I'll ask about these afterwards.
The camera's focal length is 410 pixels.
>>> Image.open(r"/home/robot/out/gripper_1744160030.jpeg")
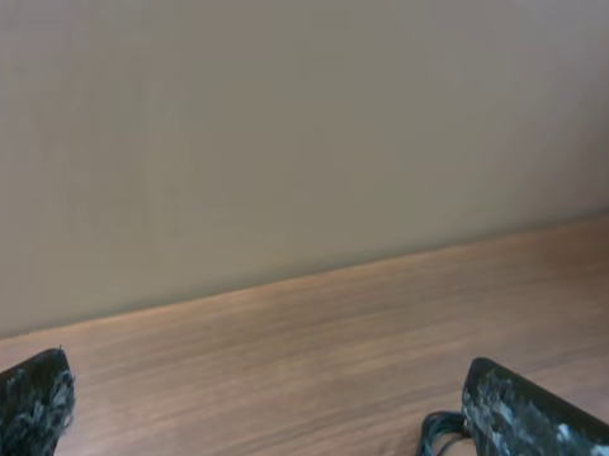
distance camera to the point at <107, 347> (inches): 20.7
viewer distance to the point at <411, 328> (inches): 22.2
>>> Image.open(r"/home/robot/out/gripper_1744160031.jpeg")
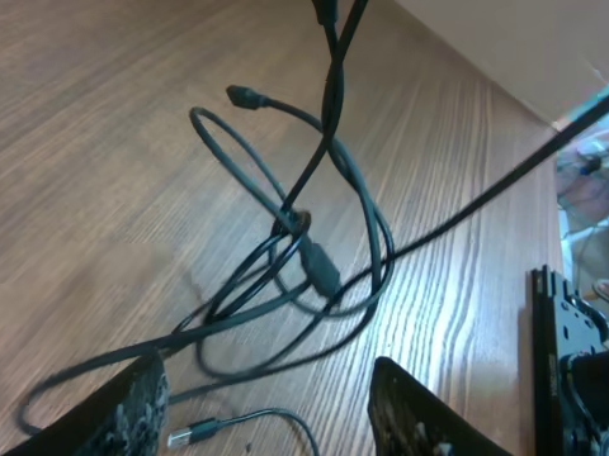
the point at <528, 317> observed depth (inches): 18.8
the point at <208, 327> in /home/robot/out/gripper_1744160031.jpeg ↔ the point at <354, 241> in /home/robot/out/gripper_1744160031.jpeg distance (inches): 6.8
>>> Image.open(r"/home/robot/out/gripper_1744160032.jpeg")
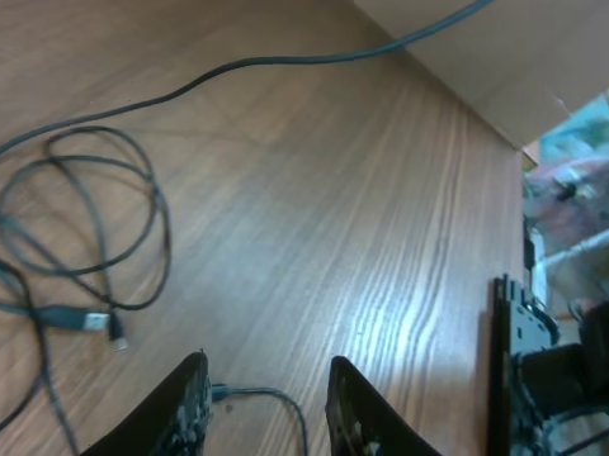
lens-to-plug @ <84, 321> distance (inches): 10.5
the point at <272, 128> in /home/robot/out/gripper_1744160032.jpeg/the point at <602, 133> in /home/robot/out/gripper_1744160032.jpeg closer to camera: point at <272, 128> in /home/robot/out/gripper_1744160032.jpeg
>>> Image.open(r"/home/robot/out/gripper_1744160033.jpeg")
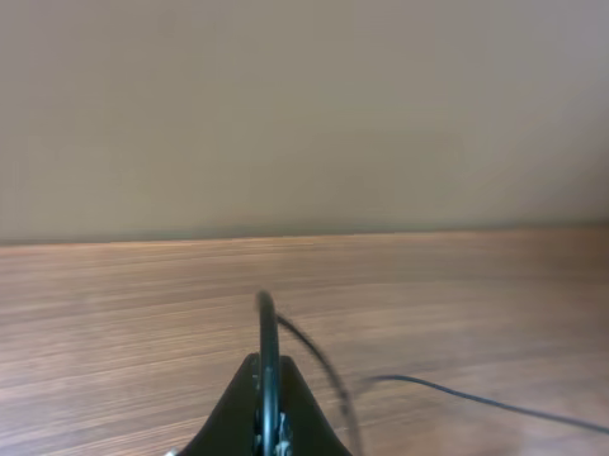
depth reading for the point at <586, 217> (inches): 33.1
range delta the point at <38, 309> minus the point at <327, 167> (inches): -4.7
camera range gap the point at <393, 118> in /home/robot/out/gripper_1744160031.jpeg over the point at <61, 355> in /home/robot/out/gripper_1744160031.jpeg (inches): 12.0
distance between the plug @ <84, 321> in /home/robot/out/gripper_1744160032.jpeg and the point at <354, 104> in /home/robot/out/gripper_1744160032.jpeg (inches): 18.3
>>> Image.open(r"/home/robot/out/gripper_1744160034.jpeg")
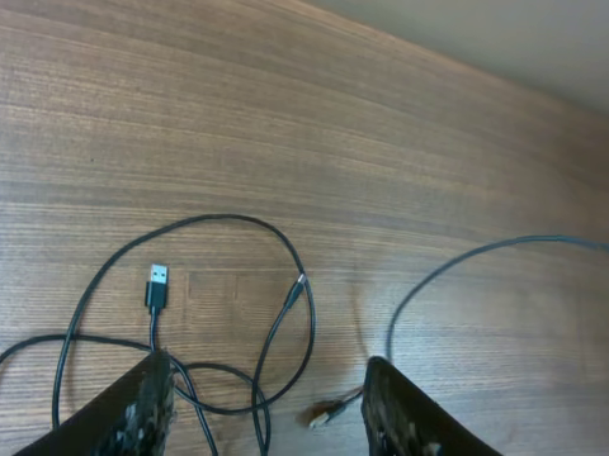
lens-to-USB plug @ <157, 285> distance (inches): 10.9
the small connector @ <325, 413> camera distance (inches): 12.8
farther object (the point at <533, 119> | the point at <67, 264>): point at <533, 119>
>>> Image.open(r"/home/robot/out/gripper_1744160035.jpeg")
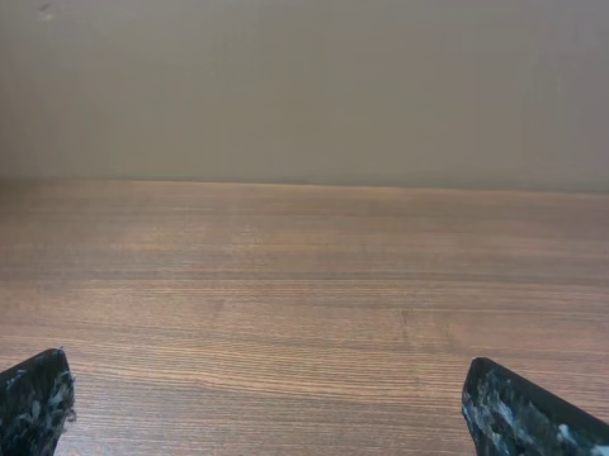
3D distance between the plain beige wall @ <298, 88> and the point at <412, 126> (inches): 6.7
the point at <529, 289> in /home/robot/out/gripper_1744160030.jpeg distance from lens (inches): 24.8
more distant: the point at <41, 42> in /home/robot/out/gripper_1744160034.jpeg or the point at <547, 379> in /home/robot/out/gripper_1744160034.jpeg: point at <547, 379> in /home/robot/out/gripper_1744160034.jpeg
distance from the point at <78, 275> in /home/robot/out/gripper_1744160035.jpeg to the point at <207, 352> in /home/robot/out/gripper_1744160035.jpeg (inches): 7.3
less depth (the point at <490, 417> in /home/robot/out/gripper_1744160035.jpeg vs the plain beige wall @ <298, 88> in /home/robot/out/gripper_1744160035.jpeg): point at <490, 417> in /home/robot/out/gripper_1744160035.jpeg
